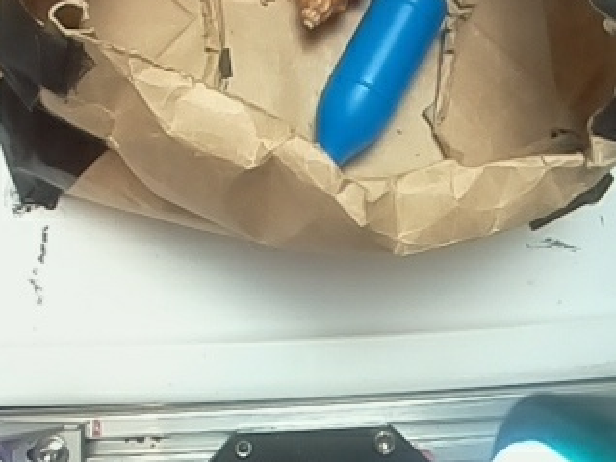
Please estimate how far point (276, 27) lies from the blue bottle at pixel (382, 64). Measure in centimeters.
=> 5.5 cm
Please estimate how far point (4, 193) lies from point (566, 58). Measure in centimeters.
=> 26.0 cm
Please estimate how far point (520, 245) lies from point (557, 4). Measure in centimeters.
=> 11.0 cm
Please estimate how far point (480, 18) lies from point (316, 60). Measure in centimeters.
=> 7.9 cm
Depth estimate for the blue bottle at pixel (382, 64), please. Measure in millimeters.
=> 279 mm
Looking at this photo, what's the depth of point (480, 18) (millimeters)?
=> 303 mm
